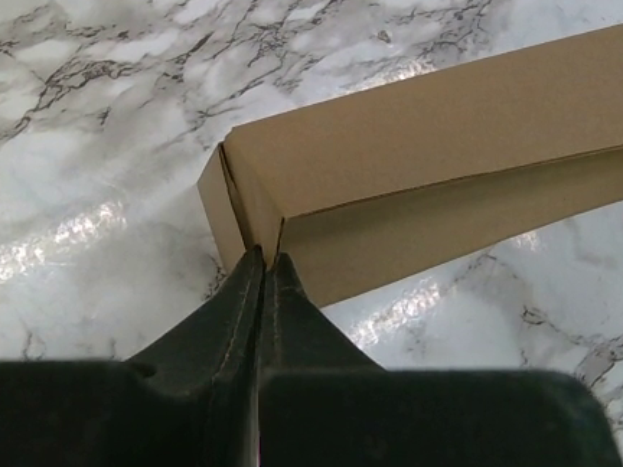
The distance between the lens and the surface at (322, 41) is 0.25 m.
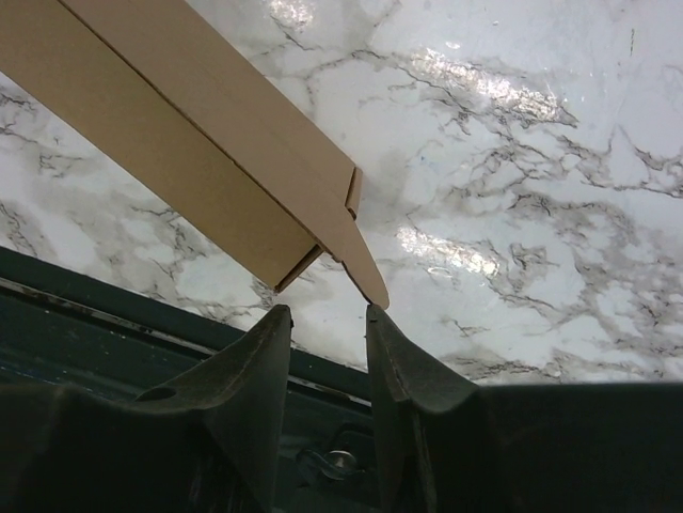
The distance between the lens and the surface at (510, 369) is 0.30 m.
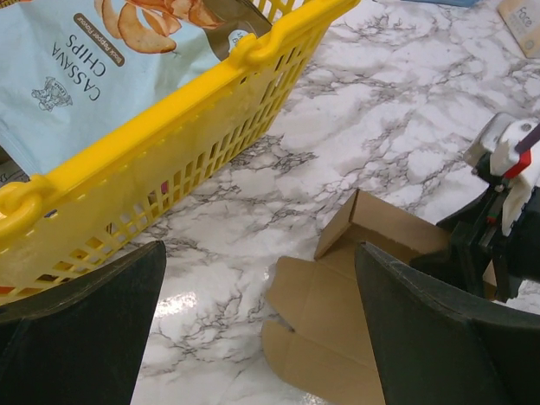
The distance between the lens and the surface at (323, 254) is 0.41 m.
